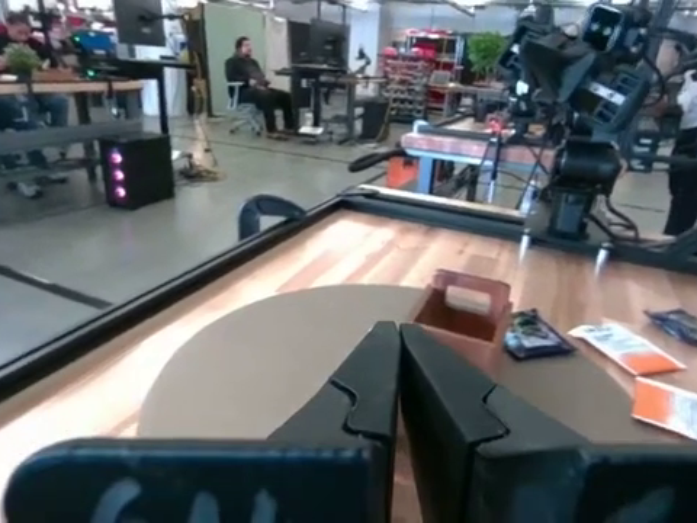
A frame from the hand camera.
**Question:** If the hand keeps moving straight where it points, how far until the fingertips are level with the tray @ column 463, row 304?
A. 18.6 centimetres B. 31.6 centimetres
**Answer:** B. 31.6 centimetres

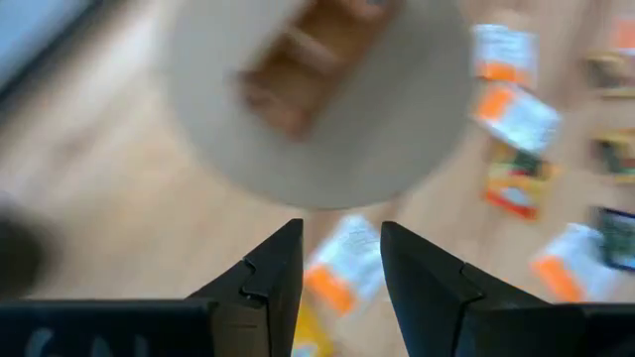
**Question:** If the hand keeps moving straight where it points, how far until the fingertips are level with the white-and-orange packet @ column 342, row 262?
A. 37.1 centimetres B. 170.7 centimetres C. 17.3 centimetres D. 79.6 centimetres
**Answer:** C. 17.3 centimetres

